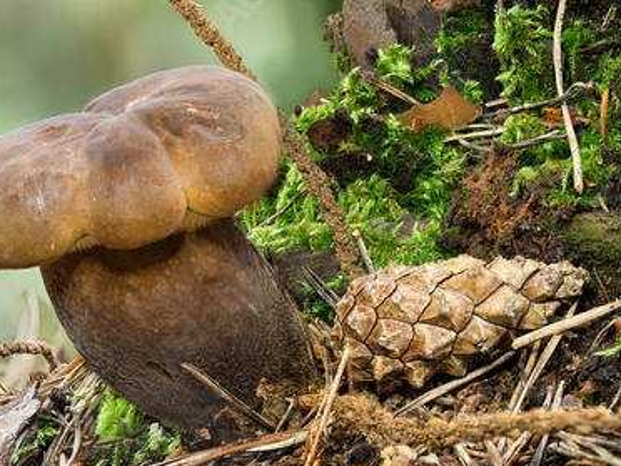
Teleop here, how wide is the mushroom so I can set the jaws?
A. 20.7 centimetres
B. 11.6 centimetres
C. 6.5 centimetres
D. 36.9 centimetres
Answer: C. 6.5 centimetres
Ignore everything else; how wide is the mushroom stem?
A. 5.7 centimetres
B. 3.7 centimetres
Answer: B. 3.7 centimetres
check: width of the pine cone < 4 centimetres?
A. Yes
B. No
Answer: A. Yes
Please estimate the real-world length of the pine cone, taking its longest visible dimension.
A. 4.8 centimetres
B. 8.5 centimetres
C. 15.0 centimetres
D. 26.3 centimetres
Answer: A. 4.8 centimetres
